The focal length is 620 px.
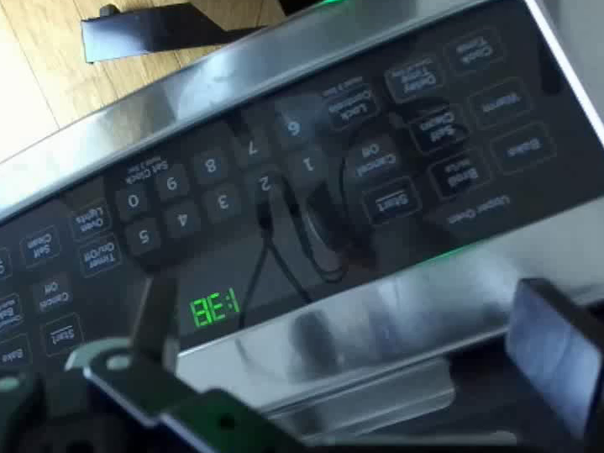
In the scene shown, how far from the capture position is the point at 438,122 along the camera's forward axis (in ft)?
0.79

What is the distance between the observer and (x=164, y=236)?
0.26 metres

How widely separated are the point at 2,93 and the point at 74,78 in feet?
0.53

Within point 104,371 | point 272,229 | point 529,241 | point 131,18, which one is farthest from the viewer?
point 131,18

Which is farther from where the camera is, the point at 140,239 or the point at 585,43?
the point at 140,239

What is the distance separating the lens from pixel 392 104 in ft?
0.81

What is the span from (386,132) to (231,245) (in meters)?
0.08

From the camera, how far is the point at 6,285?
267 mm

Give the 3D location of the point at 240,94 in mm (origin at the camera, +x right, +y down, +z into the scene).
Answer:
(-26, -55, 259)

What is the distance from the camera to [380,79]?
0.816ft

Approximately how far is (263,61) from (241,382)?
131 millimetres

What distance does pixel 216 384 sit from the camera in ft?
0.77

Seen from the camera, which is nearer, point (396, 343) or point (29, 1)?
point (396, 343)

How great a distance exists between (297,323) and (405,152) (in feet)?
0.25

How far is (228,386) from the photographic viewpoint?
23.3 centimetres

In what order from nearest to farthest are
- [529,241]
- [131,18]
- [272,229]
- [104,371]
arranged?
[104,371]
[529,241]
[272,229]
[131,18]

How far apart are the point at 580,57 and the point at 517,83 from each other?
21 millimetres

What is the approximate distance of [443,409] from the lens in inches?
8.60

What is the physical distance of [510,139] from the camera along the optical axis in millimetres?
234

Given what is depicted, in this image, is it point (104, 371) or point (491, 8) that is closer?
point (104, 371)

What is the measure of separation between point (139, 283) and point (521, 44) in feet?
0.57

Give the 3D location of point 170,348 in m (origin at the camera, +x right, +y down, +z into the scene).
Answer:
(-0.029, 0.027, 0.134)

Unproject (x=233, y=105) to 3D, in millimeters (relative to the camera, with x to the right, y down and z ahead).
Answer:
(-29, -51, 259)
